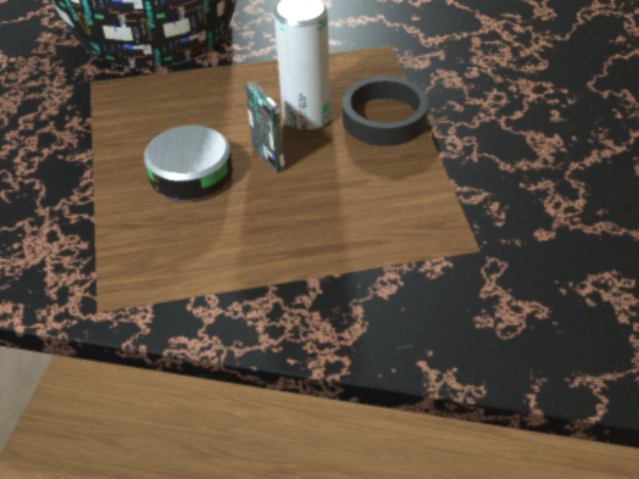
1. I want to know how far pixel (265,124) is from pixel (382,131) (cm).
12.7
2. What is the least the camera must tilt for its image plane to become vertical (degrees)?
44
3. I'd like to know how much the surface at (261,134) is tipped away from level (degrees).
90
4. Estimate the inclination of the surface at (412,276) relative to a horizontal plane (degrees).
0
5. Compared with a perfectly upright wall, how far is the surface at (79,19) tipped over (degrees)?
10
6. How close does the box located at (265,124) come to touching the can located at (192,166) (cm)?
3.2
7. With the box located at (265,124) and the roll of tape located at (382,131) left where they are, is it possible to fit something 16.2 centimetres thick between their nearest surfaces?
no
